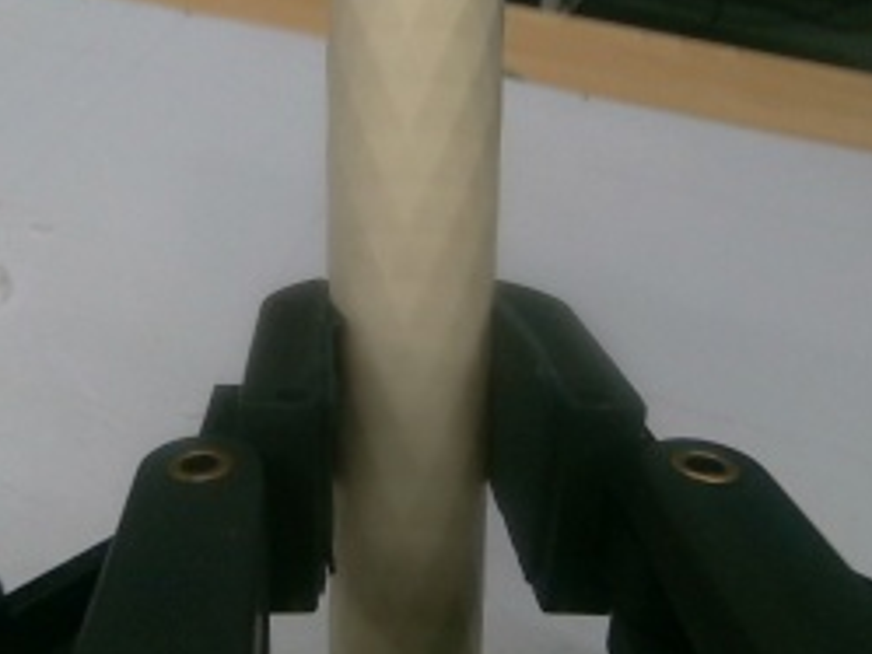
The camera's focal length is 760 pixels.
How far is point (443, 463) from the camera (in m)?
0.09
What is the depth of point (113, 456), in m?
0.23
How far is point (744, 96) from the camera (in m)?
0.36
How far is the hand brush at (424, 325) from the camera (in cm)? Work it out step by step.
Actual size ~ 1.7 cm
Edges: (344, 325), (485, 325)
Size in pixels = 485 - 344 = 141 px
Distance = focal length * actual size / size in pixels = 760 * 1.7 / 141 = 9.2 cm
